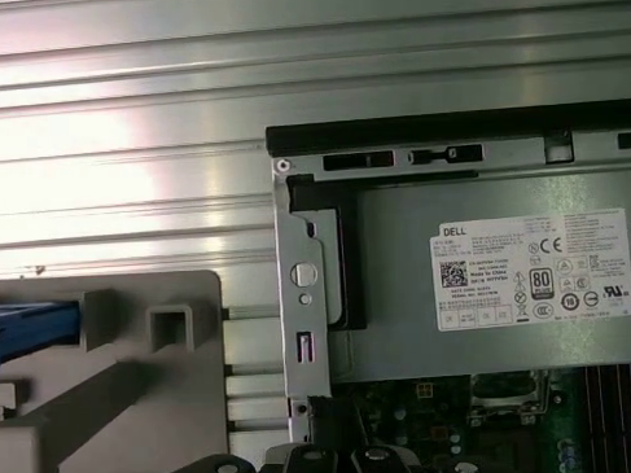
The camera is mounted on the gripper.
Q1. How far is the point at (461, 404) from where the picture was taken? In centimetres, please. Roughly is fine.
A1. The point at (461, 404) sits about 34 centimetres away.

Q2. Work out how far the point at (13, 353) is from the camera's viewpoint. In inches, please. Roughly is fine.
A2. Roughly 10 inches.

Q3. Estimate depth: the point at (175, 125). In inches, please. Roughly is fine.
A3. Estimated at 14 inches.

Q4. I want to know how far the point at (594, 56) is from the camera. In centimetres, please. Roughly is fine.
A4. Around 37 centimetres.

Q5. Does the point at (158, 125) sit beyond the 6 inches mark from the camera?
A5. yes

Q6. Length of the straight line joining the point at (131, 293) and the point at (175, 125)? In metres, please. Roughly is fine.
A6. It comes to 0.13 metres.

